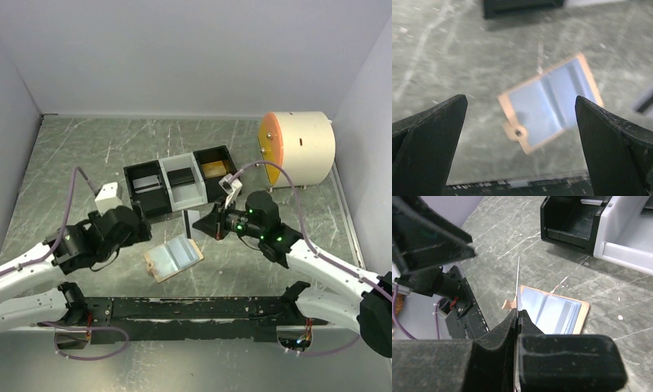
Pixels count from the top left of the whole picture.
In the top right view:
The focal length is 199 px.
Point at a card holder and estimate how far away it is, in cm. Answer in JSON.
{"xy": [548, 100], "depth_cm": 32.1}
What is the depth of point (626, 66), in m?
0.368
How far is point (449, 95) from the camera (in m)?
0.276
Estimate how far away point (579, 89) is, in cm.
33.6
